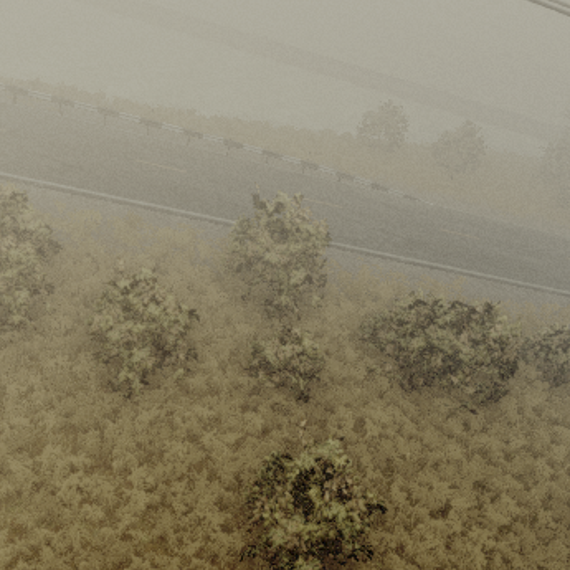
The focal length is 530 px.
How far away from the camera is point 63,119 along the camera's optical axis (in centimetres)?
2654

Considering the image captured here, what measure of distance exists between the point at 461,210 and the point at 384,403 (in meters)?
18.2

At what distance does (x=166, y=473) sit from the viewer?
11.6 metres

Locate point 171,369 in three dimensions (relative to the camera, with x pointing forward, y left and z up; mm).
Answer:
(14441, 2987, -2304)

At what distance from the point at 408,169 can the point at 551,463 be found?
2229 cm

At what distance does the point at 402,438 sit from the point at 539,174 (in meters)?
33.7

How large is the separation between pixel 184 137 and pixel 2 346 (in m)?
17.7

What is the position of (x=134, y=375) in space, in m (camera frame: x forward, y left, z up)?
(12.88, 3.51, -2.20)

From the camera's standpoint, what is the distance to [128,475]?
464 inches

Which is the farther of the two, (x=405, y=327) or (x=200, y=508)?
(x=405, y=327)

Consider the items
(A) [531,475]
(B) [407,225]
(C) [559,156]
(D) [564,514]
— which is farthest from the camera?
(C) [559,156]

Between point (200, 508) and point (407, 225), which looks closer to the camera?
point (200, 508)

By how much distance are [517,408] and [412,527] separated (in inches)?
260

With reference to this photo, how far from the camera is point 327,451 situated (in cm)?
992

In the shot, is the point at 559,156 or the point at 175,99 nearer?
the point at 175,99

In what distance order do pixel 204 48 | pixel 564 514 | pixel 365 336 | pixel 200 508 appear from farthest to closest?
pixel 204 48 > pixel 365 336 > pixel 564 514 > pixel 200 508

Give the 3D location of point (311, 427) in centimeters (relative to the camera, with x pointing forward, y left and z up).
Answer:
(1402, -77, -385)

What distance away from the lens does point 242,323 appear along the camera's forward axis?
17.0 metres

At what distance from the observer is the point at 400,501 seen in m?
12.2
